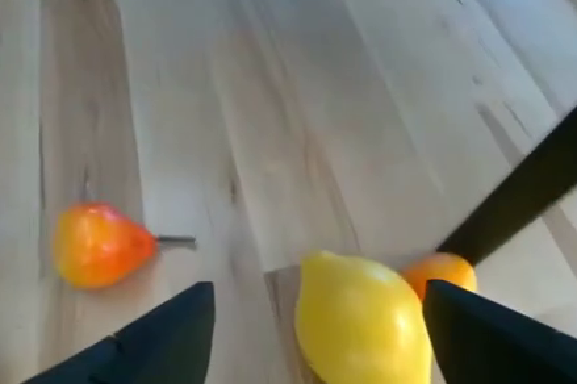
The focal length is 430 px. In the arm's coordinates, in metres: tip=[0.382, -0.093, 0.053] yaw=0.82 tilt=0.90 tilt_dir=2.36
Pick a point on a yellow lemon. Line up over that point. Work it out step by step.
Yellow lemon: pixel (364, 330)
Going straight down, the gripper lands at: (316, 334)
Error right in the image ~ 0.014 m
Error up in the image ~ 0.000 m
Image right, in the arm's axes = (cos(yaw), sin(yaw)) = (cos(0.82), sin(0.82)) = (0.682, 0.731)
Image up, in the arm's axes = (-sin(yaw), cos(yaw)) = (-0.731, 0.682)
Move = error right * image right + error up * image up = 0.014 * (0.682, 0.731) + 0.000 * (-0.731, 0.682) = (0.010, 0.010) m
Target = tip + move = (0.382, -0.093) + (0.010, 0.010) = (0.392, -0.083) m
Distance to move = sqrt(0.010**2 + 0.010**2) = 0.014 m
Lined up already (within 0.02 m)? 0.014 < 0.02, so yes
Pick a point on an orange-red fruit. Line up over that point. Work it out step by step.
Orange-red fruit: pixel (101, 243)
Going straight down, the gripper lands at: (316, 334)
Error right in the image ~ -0.076 m
Error up in the image ~ 0.032 m
Image right, in the arm's axes = (cos(yaw), sin(yaw)) = (cos(0.82), sin(0.82)) = (0.682, 0.731)
Image up, in the arm's axes = (-sin(yaw), cos(yaw)) = (-0.731, 0.682)
Move = error right * image right + error up * image up = -0.076 * (0.682, 0.731) + 0.032 * (-0.731, 0.682) = (-0.075, -0.034) m
Target = tip + move = (0.382, -0.093) + (-0.075, -0.034) = (0.307, -0.127) m
Distance to move = sqrt((-0.075)**2 + (-0.034)**2) = 0.082 m
Lined up already (within 0.02 m)? 0.082 >= 0.02, so no
